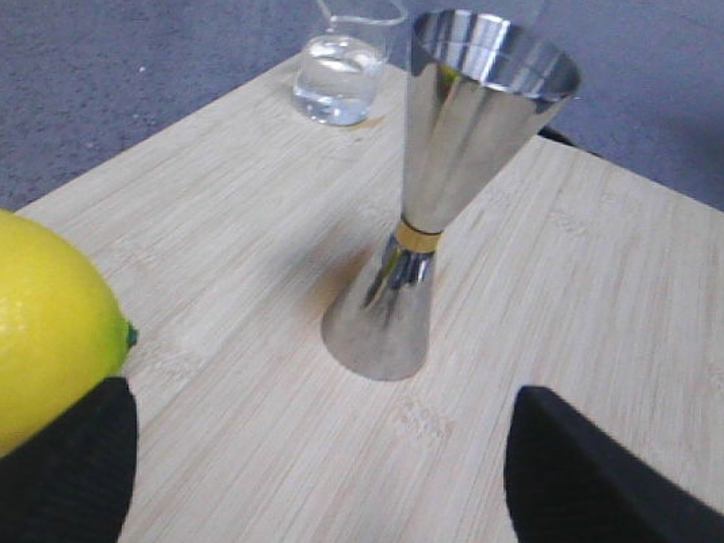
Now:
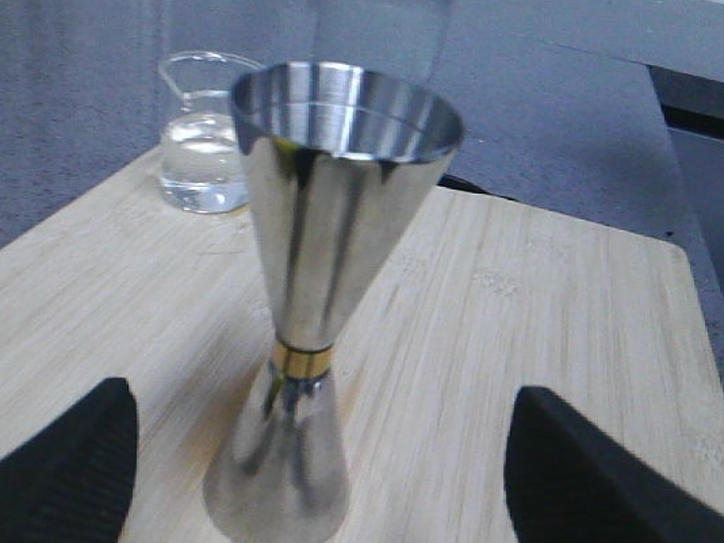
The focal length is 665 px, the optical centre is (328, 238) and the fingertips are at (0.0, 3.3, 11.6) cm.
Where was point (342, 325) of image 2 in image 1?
[453, 217]
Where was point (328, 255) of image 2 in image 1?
[460, 159]
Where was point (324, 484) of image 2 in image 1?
[415, 336]
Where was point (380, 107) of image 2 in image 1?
[517, 55]
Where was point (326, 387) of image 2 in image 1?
[430, 265]
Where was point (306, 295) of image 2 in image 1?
[434, 188]
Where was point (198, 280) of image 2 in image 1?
[320, 178]
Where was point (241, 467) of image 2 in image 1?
[357, 310]
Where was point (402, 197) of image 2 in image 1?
[523, 125]
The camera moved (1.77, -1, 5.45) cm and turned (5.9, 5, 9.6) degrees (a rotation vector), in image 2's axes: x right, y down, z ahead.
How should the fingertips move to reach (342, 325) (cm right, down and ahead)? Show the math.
In image 1: (453, 217)
Lens distortion: small
Without the rotation = (453, 217) rotated by (-5.9, -5, -9.6) degrees = (395, 270)
Parallax in y = 270 - 325 = -55 px
Pixels from centre = 270 - 238 = 32 px
Depth = (focal length × move down - pixels from centre × move ahead) / parallax = (665 × (-1) - 32 × 5.45) / (-55) = (-665 - 174.4) / (-55) = -839.4 / (-55) = 15.3 cm
Right of the camera = (x - centre x) × depth / focal length = (342 - 328) × 15.3 / 665 = 0.3 cm
Down from the camera = (y - centre y) × depth / focal length = (325 - 238) × 15.3 / 665 = 2.0 cm
From the fingertips = (right, down, depth) - fingertips = (0.3, 2.0, 15.3) - (0.0, 3.3, 11.6) = (0.3, -1.3, 3.7) cm
Between the fingers? no
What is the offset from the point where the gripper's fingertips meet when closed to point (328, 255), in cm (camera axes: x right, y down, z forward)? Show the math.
In image 1: (460, 159)
Lens distortion: small
Without the rotation = (460, 159) rotated by (-5.9, -5, -9.6) degrees = (391, 212)
Parallax in x = 391 - 328 = 63 px
Pixels from centre = 391 - 328 = 63 px
Depth = (focal length × move right - pixels from centre × move ahead) / parallax = (665 × 1.77 - 63 × 5.45) / 63 = (1177.05 - 343.35) / 63 = 833.7 / 63 = 13.2 cm
Right of the camera = (x - centre x) × depth / focal length = (328 - 328) × 13.2 / 665 = 0.0 cm
Down from the camera = (y - centre y) × depth / focal length = (255 - 238) × 13.2 / 665 = 0.3 cm
From the fingertips = (right, down, depth) - fingertips = (0.0, 0.3, 13.2) - (0.0, 3.3, 11.6) = (0.0, -3.0, 1.6) cm
Between the fingers? no
